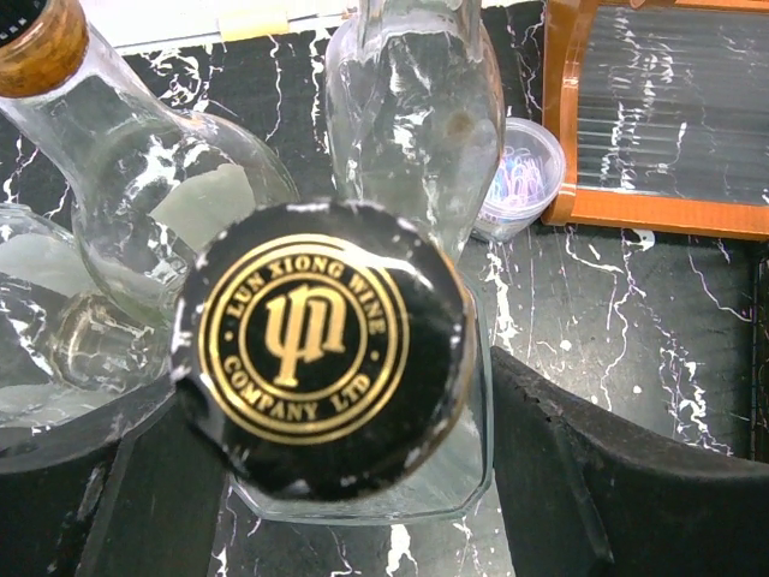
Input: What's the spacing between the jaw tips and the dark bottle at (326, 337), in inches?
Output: I estimate 2.2 inches.
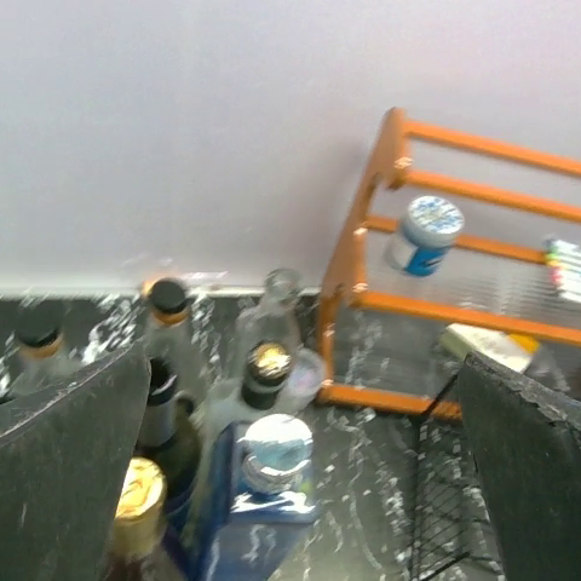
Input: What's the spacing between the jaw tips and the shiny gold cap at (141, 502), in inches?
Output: I estimate 5.0 inches.
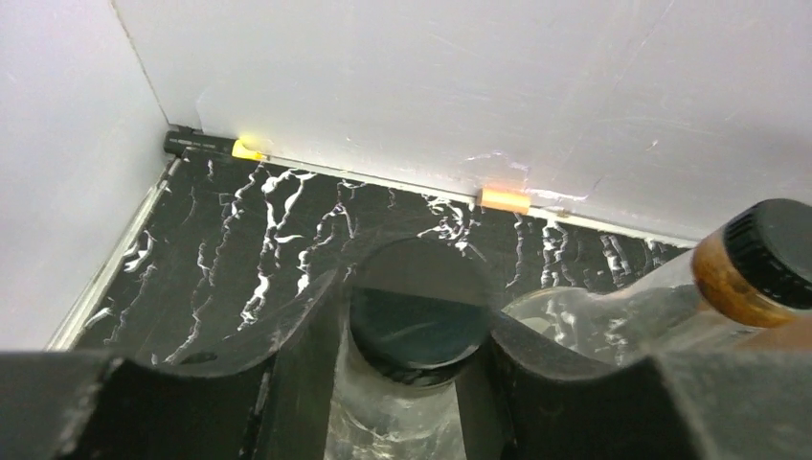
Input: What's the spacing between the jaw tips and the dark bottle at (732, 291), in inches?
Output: I estimate 3.9 inches.
